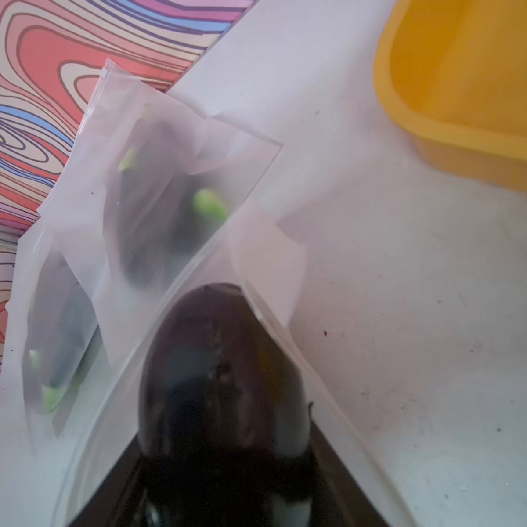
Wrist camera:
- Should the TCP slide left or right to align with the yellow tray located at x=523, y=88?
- Right.
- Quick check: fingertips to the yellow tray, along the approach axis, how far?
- Roughly 0.128 m.
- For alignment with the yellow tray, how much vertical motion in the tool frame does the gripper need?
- Up by 0.095 m.
